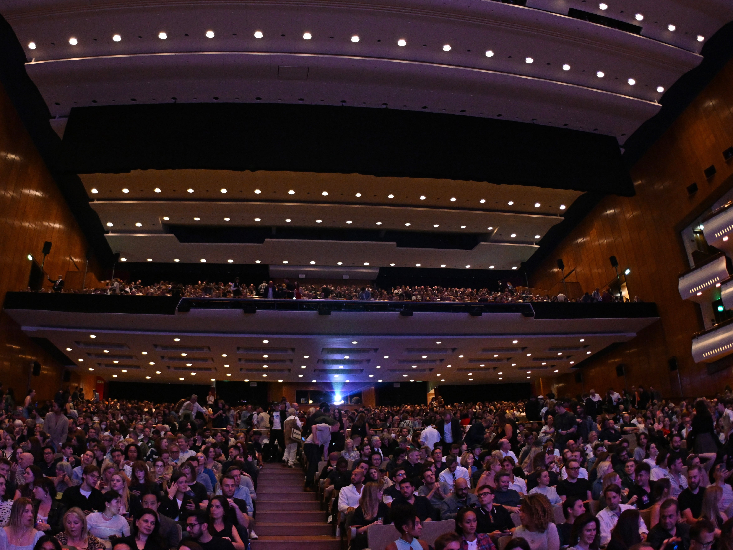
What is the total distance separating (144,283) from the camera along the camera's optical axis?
2747 centimetres

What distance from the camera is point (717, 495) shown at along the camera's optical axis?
5.90 meters

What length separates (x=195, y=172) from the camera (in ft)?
71.5

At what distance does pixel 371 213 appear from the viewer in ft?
81.5

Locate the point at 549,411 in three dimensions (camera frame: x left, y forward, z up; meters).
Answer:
(-3.71, 14.26, -2.81)

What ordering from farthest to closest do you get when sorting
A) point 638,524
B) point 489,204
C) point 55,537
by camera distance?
point 489,204, point 638,524, point 55,537

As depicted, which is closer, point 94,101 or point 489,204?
point 94,101

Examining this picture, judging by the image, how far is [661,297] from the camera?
21.9 metres

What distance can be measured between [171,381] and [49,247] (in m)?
9.00

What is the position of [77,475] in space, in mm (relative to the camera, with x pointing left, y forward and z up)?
(3265, 7230, -2267)

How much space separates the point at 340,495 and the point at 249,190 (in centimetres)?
1715

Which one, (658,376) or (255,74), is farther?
(658,376)

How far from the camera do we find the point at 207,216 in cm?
2453

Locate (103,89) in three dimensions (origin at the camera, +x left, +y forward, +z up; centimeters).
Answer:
(730, 1806, 514)

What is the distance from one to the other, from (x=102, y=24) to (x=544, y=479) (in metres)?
14.7

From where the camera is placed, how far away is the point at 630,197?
23285 millimetres

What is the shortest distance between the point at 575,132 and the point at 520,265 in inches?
388

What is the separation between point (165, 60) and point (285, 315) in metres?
8.14

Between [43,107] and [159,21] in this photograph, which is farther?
[43,107]

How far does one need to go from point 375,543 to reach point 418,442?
664 cm

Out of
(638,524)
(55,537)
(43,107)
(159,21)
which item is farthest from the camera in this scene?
(43,107)

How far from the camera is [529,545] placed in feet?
15.1

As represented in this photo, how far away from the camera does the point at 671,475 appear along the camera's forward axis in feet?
26.2
